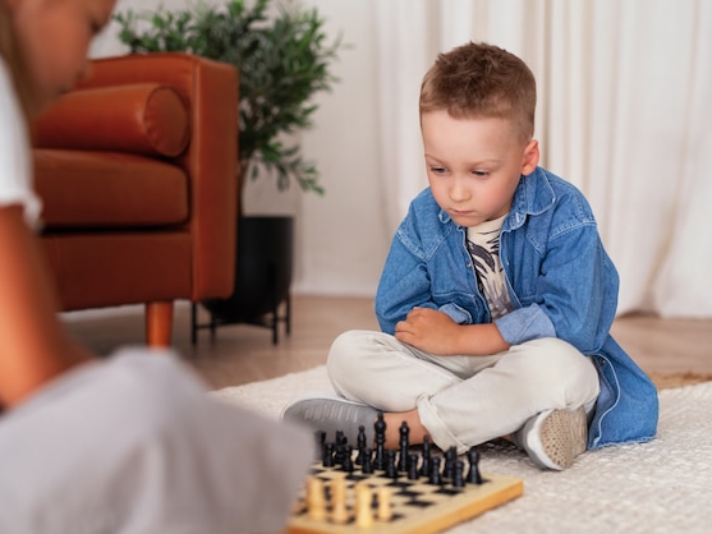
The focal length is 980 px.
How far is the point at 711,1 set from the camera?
126 inches

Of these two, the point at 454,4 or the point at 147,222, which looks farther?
the point at 454,4

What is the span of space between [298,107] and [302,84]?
13 centimetres

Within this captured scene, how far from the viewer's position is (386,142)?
4.07 metres

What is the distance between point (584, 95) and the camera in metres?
3.43

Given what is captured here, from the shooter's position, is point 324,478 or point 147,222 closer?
point 324,478

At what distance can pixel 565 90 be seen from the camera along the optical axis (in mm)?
3424

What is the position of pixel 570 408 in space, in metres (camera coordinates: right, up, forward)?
(0.31, -0.21, 1.43)

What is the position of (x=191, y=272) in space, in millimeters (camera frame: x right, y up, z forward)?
(-389, -14, 2329)

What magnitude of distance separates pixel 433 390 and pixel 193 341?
56.8 inches

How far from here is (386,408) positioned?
1.49m

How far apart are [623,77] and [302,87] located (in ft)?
3.86

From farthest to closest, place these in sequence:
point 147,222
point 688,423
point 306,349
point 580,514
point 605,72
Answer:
point 605,72
point 306,349
point 147,222
point 688,423
point 580,514

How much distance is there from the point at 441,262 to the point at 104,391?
993 millimetres

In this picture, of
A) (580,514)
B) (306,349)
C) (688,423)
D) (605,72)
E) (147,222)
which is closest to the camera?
(580,514)

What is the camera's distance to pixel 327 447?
1289 mm

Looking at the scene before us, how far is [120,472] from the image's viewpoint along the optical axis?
62 centimetres

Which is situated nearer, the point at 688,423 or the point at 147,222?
the point at 688,423

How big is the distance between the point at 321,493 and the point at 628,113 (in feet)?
8.70

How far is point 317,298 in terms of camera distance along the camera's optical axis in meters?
4.11

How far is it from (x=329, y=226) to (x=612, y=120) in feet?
4.62

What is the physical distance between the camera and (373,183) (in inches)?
166

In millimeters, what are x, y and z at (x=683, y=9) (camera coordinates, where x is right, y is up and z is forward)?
(1087, 855, 3256)
